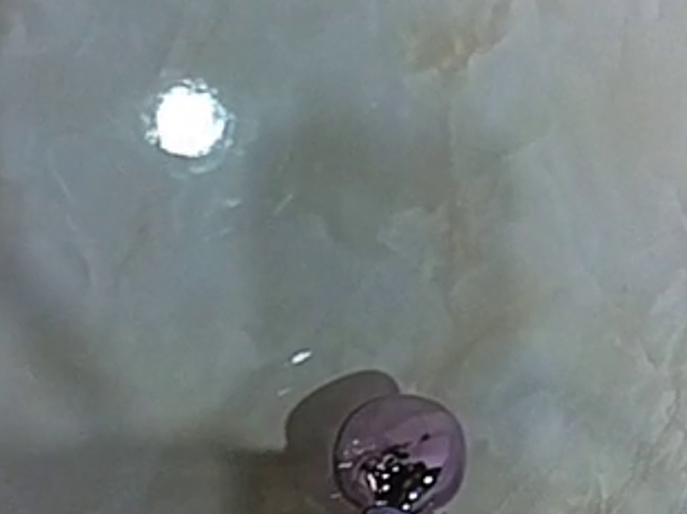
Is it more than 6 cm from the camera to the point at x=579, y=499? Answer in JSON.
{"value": true}
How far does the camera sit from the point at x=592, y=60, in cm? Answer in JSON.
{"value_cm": 11.6}
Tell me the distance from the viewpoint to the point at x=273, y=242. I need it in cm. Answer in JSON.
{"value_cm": 10.1}
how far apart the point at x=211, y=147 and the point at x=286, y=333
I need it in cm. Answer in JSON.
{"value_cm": 2.8}
